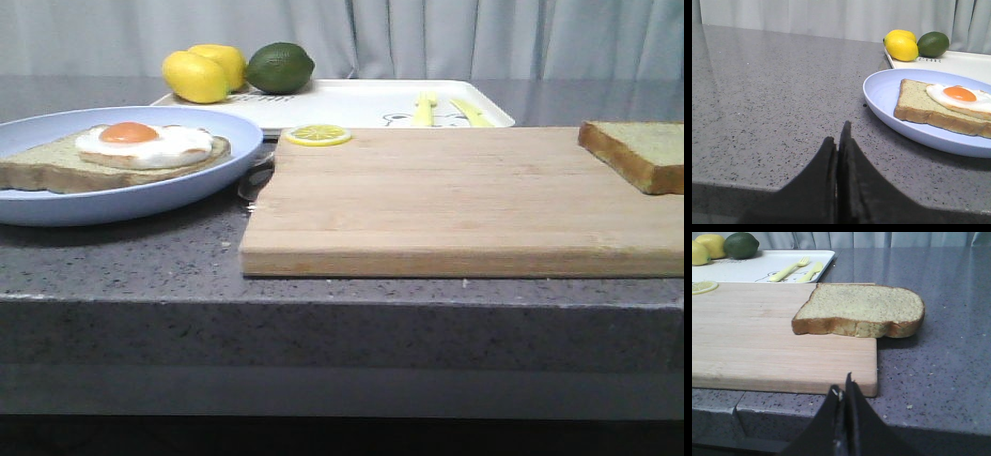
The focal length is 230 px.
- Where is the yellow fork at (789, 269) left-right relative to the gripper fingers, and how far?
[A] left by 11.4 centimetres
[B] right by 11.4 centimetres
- [A]
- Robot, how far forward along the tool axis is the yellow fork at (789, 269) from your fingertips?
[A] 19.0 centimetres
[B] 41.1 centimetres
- [B]
